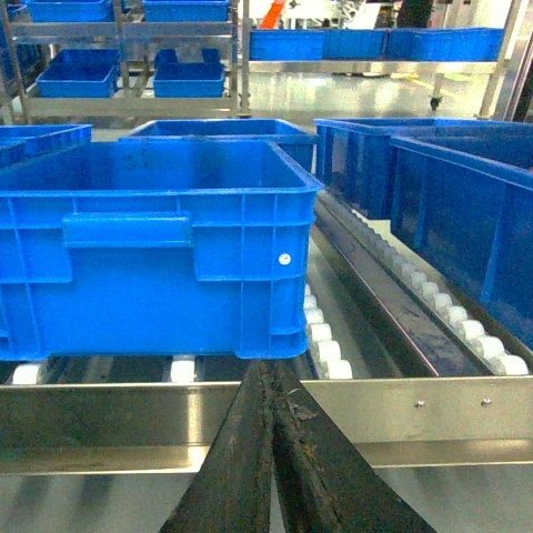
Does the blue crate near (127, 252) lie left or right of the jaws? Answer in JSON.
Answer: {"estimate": "left"}
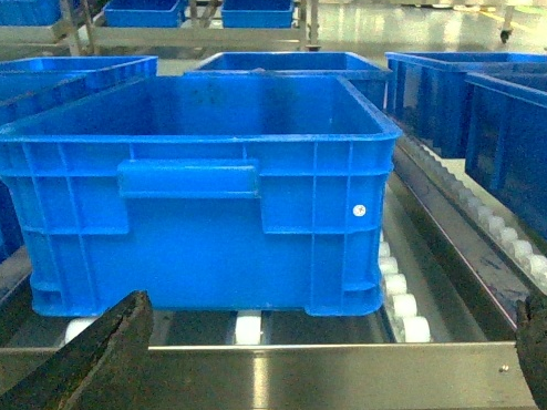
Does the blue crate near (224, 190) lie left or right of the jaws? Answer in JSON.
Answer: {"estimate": "left"}
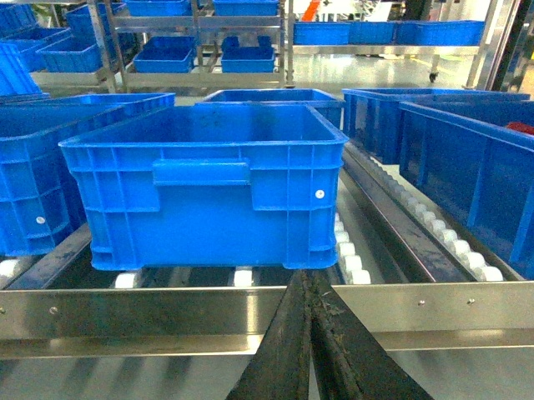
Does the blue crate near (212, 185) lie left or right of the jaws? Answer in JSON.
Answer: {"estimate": "left"}
